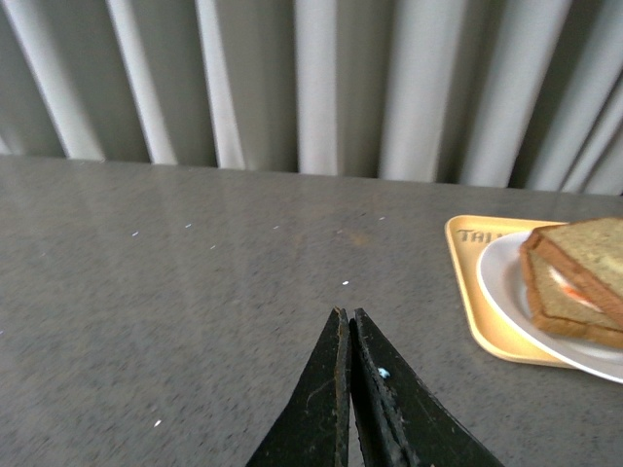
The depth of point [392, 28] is 50 cm.
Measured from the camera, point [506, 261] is 40 cm away.
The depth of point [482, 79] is 52 cm.
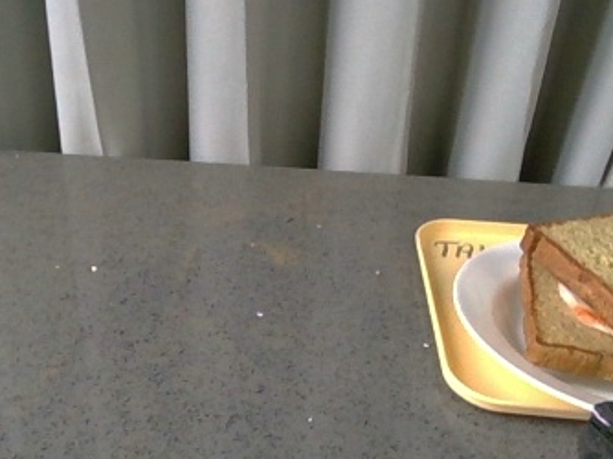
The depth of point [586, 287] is 45 cm.
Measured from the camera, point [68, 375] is 45 cm away.
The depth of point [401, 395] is 46 cm.
